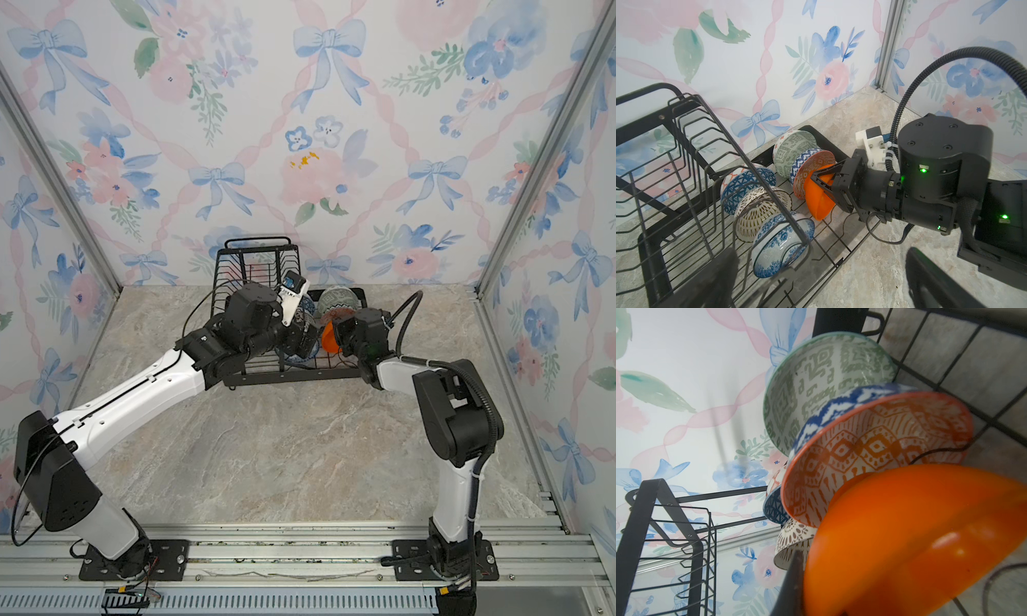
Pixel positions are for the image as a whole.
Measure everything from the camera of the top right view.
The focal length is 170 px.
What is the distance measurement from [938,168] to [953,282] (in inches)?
3.56

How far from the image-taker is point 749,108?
458 mm

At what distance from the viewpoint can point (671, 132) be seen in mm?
259

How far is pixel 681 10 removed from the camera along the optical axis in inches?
11.41

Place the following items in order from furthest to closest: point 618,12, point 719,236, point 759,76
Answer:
point 759,76, point 719,236, point 618,12

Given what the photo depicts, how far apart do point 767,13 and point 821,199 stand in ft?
1.217

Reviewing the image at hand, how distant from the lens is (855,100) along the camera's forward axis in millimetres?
637

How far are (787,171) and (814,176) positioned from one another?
0.099 meters

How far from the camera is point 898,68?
647 mm

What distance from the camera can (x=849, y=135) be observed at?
1.760 ft

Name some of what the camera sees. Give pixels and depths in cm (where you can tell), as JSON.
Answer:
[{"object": "brown bowl", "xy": [760, 213], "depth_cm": 37.3}, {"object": "raised basket", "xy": [662, 117], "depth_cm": 24.0}, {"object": "green bowl", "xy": [793, 148], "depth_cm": 38.0}, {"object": "floral bowl", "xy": [771, 255], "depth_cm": 32.0}, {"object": "patterned orange bowl", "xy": [805, 173], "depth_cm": 34.6}, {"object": "corrugated black hose", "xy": [1006, 60]}]

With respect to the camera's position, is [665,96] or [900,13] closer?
[665,96]

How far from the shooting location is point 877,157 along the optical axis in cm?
28.7

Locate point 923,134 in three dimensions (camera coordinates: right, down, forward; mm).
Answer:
(92, -16, 155)

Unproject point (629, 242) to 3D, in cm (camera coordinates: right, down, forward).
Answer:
(-42.0, 18.2, 37.3)

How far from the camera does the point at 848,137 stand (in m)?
0.533

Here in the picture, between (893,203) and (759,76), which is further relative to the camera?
(759,76)

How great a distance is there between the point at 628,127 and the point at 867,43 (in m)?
0.616
